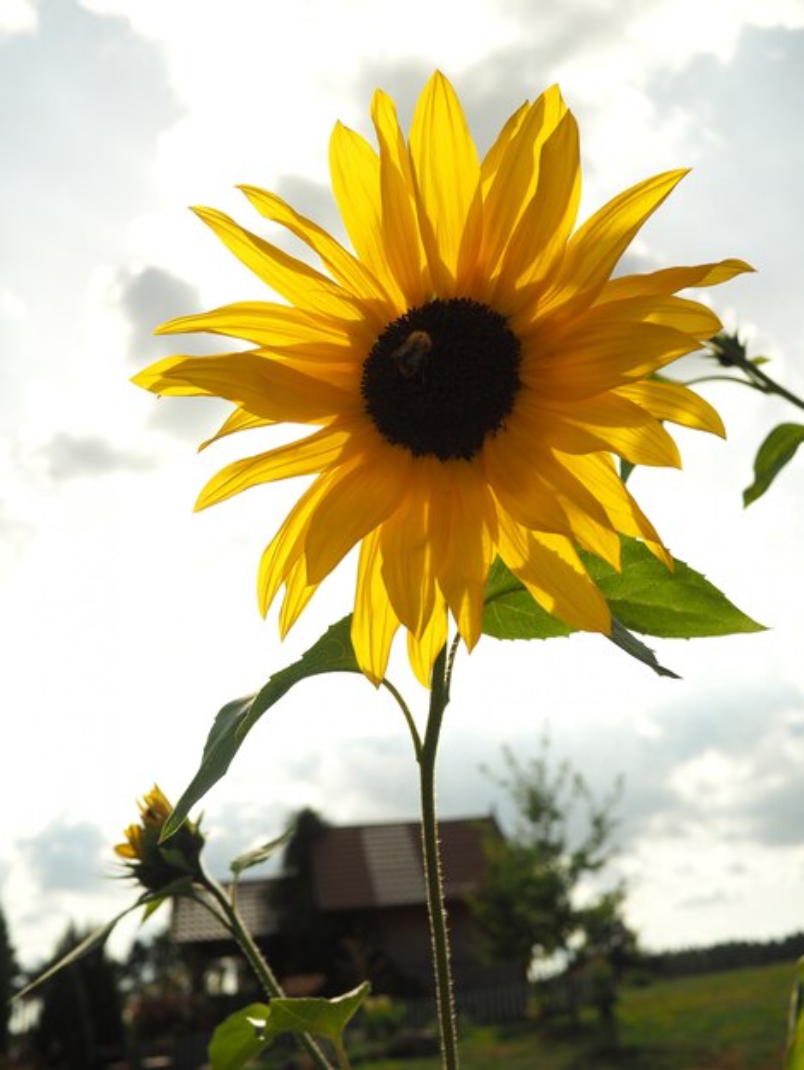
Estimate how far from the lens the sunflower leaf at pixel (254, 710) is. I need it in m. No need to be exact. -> Around 0.45 m.
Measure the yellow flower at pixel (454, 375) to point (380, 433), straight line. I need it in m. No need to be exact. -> Around 0.02 m.
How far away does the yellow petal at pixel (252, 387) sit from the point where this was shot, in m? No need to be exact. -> Around 0.46 m.
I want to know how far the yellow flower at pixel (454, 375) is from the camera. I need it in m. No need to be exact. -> Around 0.49 m.
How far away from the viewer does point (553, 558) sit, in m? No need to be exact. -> Around 0.46 m.
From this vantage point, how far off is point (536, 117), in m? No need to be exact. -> Around 0.47 m.
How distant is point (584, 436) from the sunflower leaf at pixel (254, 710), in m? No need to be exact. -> Around 0.10 m.
